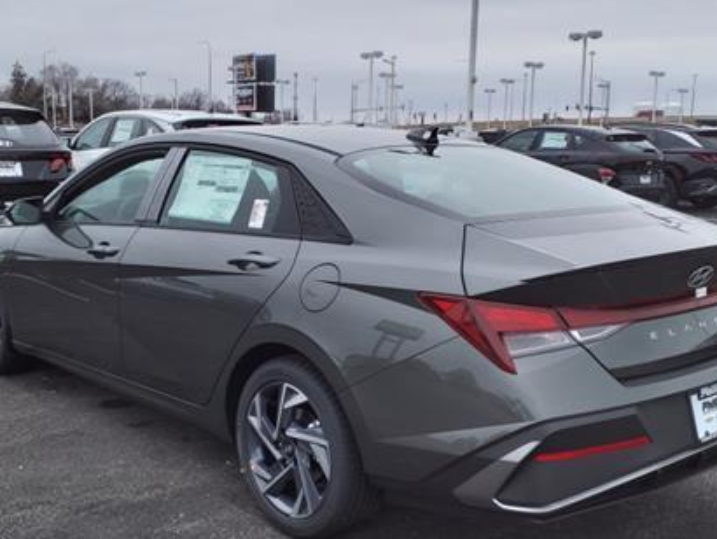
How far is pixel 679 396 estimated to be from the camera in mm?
2919

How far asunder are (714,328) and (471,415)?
98 cm

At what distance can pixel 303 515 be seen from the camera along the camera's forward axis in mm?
3287

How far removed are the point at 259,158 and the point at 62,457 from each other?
5.60 feet

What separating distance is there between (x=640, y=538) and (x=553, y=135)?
13082 mm

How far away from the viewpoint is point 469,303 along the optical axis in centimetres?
277

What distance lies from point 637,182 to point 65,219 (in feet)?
39.5

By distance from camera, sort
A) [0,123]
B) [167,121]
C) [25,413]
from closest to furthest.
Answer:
1. [25,413]
2. [0,123]
3. [167,121]

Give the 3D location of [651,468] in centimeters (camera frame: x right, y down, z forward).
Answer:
(90, 61, 283)

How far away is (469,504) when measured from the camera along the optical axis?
2.80 metres

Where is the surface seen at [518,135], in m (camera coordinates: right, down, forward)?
(2.94, -2.47, 16.83)

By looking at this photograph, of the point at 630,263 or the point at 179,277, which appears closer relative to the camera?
the point at 630,263

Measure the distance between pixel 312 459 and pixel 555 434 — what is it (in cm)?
100

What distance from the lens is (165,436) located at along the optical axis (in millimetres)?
4402

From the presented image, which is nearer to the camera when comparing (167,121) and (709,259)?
(709,259)

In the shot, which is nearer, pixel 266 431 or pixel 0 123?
pixel 266 431

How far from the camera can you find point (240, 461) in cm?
358

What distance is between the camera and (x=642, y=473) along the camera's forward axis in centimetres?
281

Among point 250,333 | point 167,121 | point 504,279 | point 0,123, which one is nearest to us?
point 504,279

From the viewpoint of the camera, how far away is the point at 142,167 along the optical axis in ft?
14.2

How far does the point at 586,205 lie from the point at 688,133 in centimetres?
1491

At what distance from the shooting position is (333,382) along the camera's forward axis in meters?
3.06

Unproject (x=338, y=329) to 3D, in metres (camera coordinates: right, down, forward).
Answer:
(-0.07, 0.21, 3.05)
